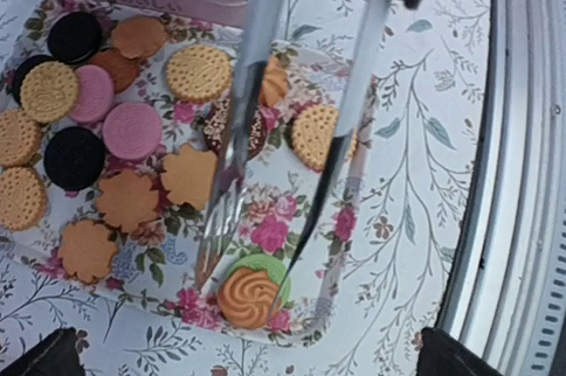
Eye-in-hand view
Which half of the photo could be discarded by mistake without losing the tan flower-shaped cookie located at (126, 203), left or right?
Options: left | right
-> right
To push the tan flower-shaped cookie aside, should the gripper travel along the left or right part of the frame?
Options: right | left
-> left
